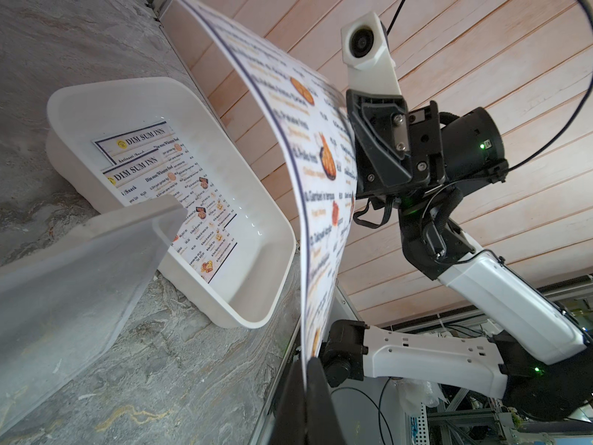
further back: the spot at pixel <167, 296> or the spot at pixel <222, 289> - the spot at pixel <222, 289>
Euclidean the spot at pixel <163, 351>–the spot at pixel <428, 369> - 373 millimetres
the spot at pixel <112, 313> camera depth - 196 millimetres
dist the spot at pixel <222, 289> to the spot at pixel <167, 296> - 88 millimetres
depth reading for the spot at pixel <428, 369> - 367 millimetres
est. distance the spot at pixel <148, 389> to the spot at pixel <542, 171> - 774 millimetres
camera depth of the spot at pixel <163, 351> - 309 millimetres
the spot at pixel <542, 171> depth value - 510 millimetres
